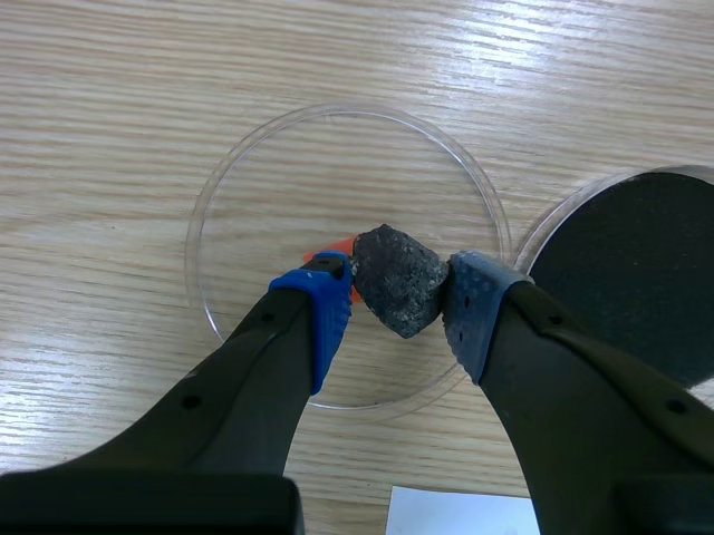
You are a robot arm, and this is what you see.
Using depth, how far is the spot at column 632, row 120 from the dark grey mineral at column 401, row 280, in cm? 8.6 cm
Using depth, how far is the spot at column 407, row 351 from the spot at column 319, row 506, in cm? 6.3 cm
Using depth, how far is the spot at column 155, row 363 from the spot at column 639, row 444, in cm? 13.2 cm
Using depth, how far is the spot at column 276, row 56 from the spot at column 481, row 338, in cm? 10.1 cm
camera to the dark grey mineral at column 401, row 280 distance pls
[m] 0.137 m
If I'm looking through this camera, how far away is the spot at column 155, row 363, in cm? 14.1 cm
